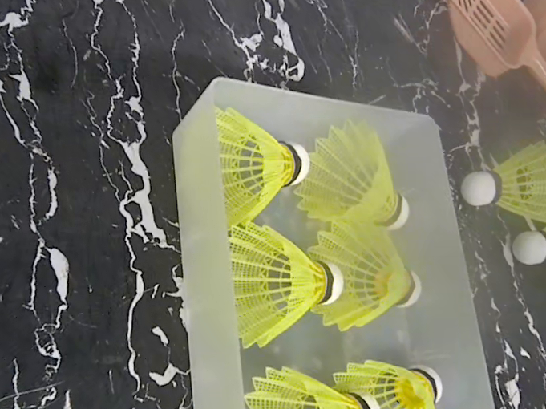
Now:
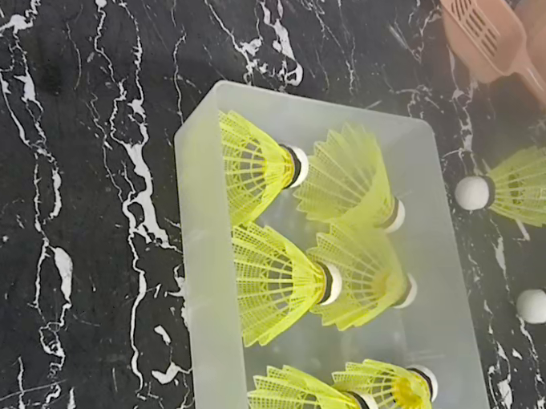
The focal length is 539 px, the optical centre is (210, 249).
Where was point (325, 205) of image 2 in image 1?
[326, 203]
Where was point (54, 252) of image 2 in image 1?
[50, 252]
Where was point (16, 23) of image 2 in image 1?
[11, 21]
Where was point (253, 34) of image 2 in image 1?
[254, 28]
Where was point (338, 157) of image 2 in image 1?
[340, 154]
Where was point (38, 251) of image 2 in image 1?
[33, 252]
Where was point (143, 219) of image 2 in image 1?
[141, 218]
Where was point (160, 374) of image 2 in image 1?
[158, 376]
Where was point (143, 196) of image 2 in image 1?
[141, 195]
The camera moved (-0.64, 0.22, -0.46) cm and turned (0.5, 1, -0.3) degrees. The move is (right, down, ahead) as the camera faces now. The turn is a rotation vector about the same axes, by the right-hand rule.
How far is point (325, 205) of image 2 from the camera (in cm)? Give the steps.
Same point in image 1: (326, 203)
Lens distortion: small
With the camera's turn undone = (326, 203) rotated by (-0.5, -1, 0.3) degrees = (316, 208)
Parallax in x = 316 - 325 = -9 px, too small to triangulate
Depth by eye ≈ 34.7 cm
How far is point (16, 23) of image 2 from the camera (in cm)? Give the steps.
Same point in image 1: (11, 21)
Lens distortion: small, but non-square pixels can throw off triangulation
Depth by eye ≈ 31.1 cm
